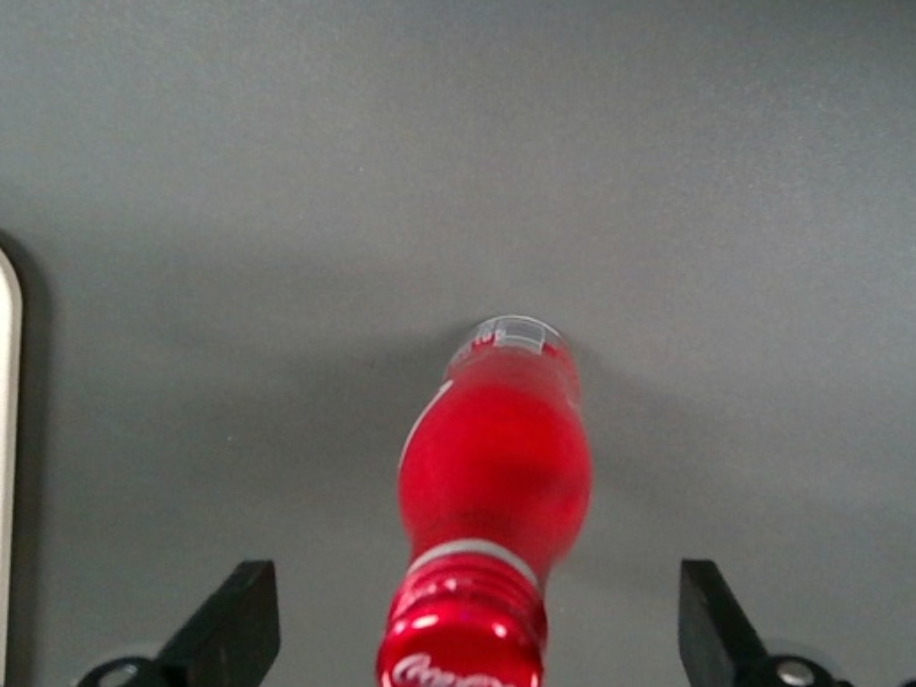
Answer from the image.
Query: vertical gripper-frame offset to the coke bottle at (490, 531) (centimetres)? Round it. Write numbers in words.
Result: Two centimetres up
